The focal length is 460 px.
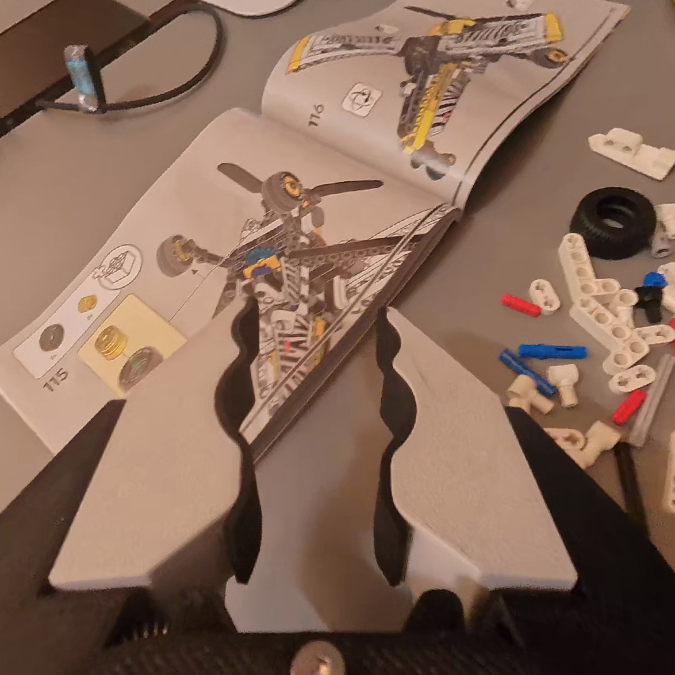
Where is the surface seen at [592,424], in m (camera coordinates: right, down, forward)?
(0.092, 0.032, 0.170)

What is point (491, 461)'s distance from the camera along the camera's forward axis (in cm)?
8.1

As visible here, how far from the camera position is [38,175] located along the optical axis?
27.4 cm

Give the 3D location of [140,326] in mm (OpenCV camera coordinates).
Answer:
(-85, -4, 196)

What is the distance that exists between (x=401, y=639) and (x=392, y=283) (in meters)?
0.154

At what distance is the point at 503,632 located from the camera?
61 mm

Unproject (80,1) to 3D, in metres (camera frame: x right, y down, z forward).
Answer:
(-0.201, -0.258, 0.365)

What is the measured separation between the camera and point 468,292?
0.202m

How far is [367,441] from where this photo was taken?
17.6 cm

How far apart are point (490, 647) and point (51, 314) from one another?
225mm

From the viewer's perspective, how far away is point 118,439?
83mm

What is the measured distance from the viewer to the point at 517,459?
8.2cm

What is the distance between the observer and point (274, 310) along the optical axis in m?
0.189

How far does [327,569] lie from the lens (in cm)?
15.6
